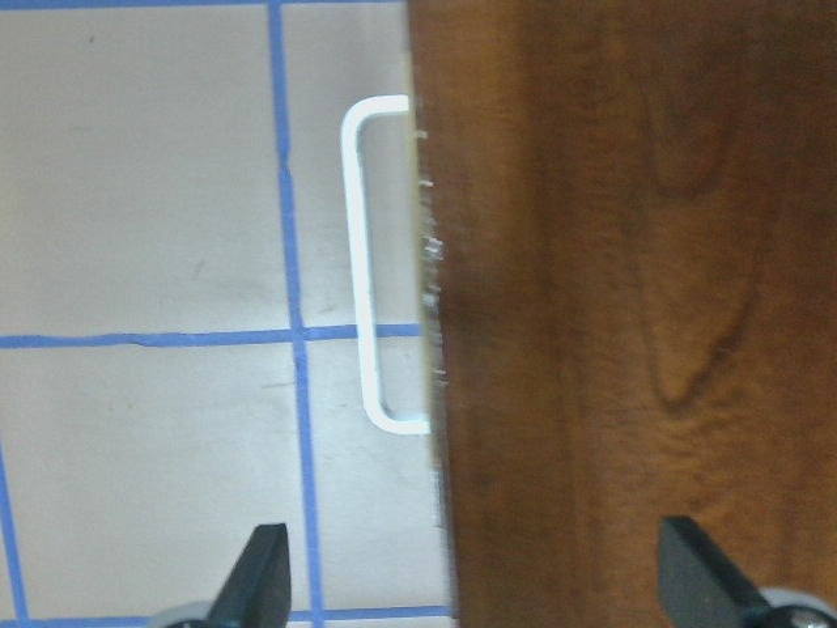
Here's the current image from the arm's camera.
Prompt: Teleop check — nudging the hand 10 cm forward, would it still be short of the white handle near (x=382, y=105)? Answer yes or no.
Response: Yes

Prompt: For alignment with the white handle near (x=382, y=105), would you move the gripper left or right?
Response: Left

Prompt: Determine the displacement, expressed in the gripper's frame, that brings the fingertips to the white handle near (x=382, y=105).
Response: Left by 4.3 cm; up by 17.7 cm; forward by 29.9 cm

